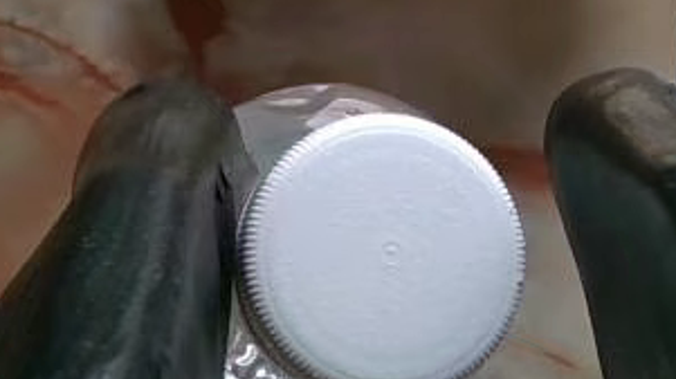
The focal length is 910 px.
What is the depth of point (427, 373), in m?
0.086
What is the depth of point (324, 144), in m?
0.091
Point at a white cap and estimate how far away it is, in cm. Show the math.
Position in the image: (380, 234)
Edge pixels: (241, 257), (524, 257)
Apparent size = 524 - 241 = 283 px
Real size: about 2.8 cm
Distance = focal length * real size / apparent size = 910 * 2.8 / 283 = 9.0 cm
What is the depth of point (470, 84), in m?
0.239
